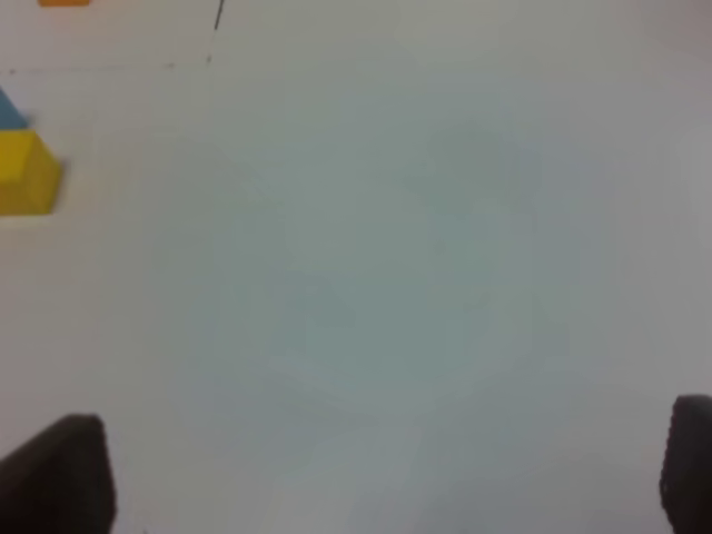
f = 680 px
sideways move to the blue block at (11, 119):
201mm to the left
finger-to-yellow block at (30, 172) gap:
334mm
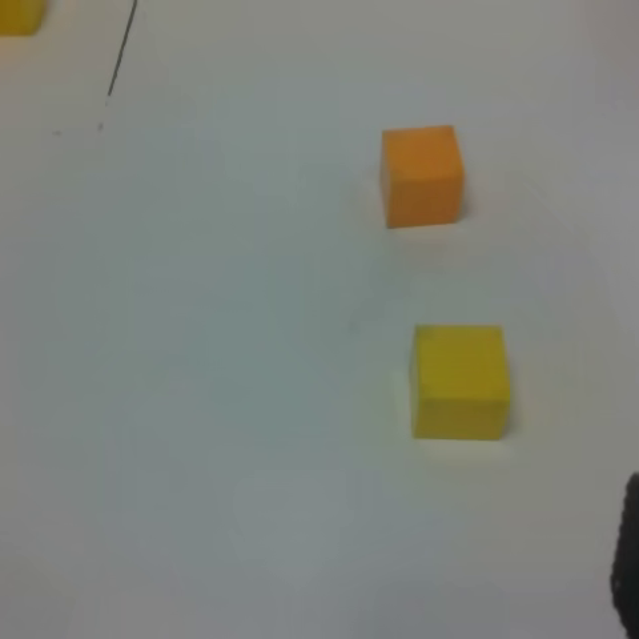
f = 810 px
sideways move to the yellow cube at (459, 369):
91mm to the right
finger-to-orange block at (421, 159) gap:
339mm
